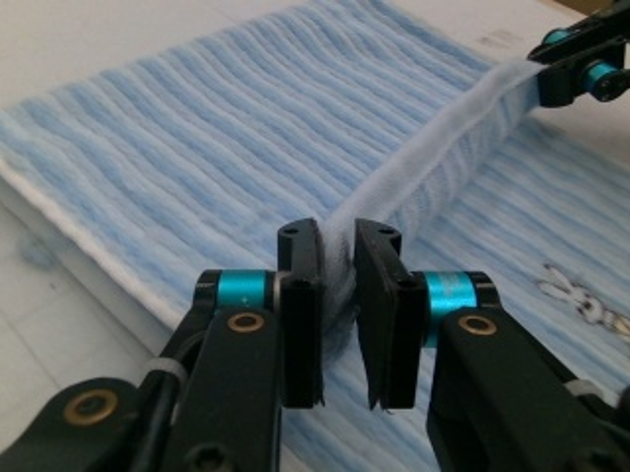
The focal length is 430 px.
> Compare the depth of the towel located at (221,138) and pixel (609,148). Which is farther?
pixel (609,148)
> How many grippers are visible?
Two
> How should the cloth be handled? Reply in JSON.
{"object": "cloth", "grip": "pinch the edge or fold between the jaws", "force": "gentle but firm", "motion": "lift slowly and avoid overstretching"}
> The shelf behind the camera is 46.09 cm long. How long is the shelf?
46.09 cm
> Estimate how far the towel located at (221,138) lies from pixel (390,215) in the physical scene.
0.093 m
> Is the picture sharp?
No, it's somewhat soft and grainy, especially toward the edges.
